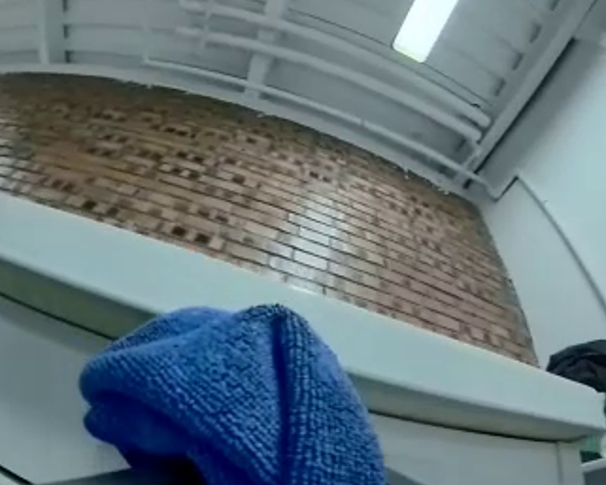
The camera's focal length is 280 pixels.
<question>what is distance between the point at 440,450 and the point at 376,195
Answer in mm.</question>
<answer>1329 millimetres</answer>
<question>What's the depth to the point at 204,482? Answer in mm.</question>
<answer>49 millimetres</answer>
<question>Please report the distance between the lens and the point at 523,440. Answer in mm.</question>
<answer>165 millimetres</answer>
